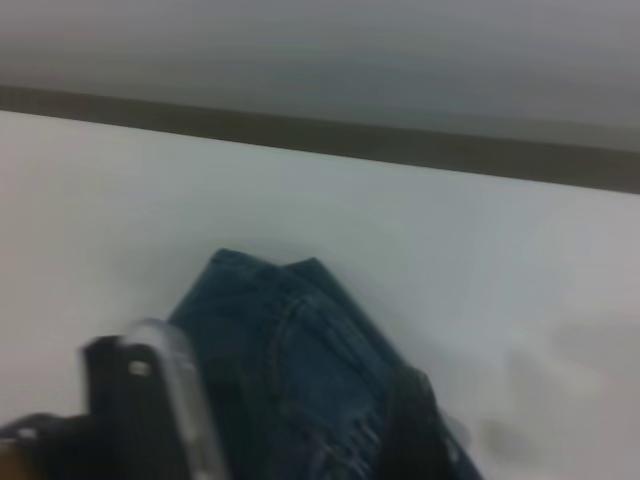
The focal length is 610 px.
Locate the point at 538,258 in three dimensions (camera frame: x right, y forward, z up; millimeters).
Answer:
(162, 444, -9)

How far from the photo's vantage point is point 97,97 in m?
0.652

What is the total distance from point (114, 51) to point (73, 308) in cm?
24.4

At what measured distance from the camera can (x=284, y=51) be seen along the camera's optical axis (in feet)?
1.705

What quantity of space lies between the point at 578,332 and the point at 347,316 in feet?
0.534

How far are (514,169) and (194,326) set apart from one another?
301mm

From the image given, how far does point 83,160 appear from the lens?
0.565 metres

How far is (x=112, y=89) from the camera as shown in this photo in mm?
637

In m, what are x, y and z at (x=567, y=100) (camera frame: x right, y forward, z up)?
(0.198, 0.482, 0.115)

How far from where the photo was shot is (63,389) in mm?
513

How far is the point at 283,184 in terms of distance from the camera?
50.9 cm

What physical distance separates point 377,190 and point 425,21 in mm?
130

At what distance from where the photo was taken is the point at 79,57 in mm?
604

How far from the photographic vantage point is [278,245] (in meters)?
0.497
